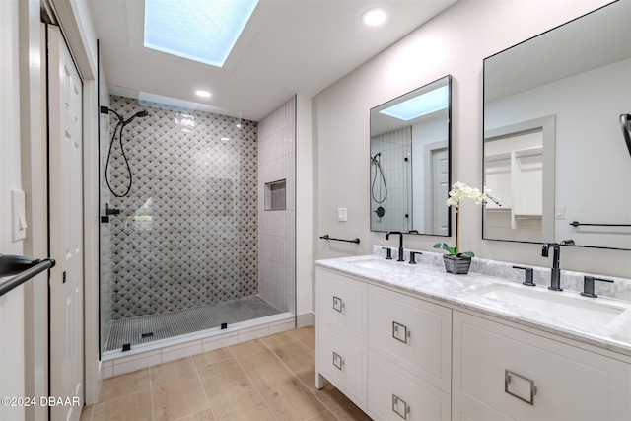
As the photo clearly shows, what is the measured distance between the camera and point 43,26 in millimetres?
1175

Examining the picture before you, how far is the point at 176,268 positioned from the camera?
2.98 metres

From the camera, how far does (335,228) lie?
8.88ft

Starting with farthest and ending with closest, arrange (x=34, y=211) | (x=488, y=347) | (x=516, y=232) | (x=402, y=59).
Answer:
(x=402, y=59) > (x=516, y=232) > (x=488, y=347) > (x=34, y=211)

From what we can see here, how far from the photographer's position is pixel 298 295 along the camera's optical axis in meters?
2.94

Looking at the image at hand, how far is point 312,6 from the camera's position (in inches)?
66.4

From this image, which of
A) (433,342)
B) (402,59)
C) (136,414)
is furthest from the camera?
(402,59)

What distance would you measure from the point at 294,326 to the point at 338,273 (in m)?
1.50

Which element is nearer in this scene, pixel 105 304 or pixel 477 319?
pixel 477 319

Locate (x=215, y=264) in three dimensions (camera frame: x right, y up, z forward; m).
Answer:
(-1.14, -0.62, 3.18)

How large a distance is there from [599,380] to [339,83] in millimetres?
2558

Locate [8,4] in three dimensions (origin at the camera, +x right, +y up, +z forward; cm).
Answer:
(-67, 45, 61)

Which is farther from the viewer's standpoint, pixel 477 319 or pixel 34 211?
pixel 477 319

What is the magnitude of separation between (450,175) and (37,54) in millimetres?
1856

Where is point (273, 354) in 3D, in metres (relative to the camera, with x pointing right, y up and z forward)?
(-0.36, -1.23, 2.38)

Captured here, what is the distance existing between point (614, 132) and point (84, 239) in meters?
2.71

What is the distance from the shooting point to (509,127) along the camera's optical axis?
143cm

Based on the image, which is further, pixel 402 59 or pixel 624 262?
pixel 402 59

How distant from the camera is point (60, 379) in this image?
119 centimetres

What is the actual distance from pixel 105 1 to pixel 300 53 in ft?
4.07

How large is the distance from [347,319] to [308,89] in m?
2.22

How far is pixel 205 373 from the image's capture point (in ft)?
6.91

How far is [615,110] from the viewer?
1110mm
